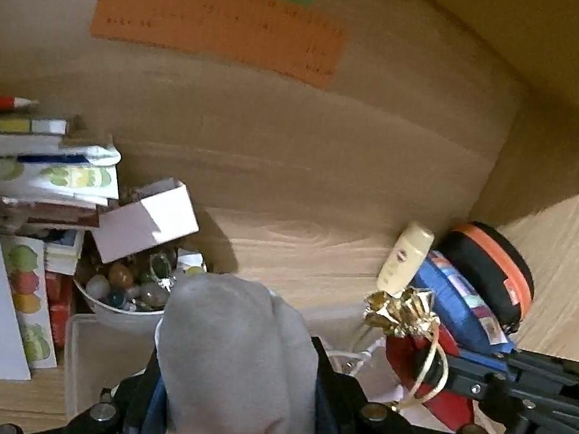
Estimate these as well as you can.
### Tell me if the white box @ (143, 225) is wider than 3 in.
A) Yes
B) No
B

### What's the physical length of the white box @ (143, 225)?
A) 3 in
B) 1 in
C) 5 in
A

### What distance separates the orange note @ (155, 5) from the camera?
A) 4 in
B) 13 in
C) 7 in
C

